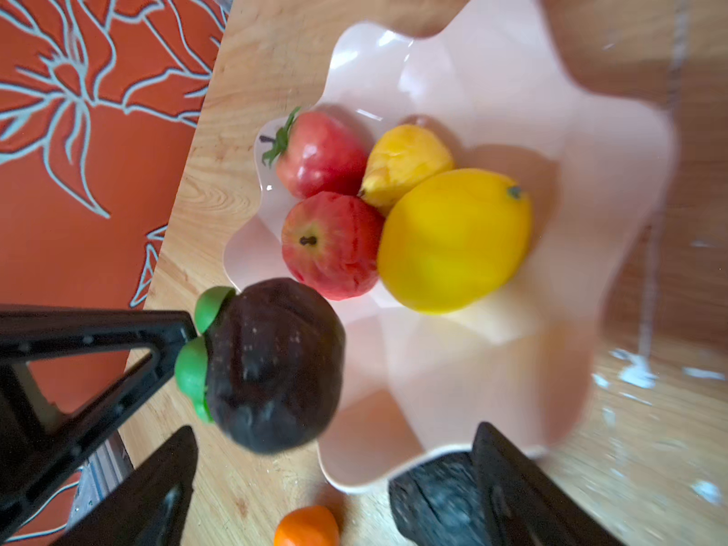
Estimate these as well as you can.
Query: Side offset from my fingertips to the pale pink fruit bowl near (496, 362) (m)?
Result: 0.075 metres to the right
Query: What is the depth value of the pale pink fruit bowl (m)?
Result: 0.146 metres
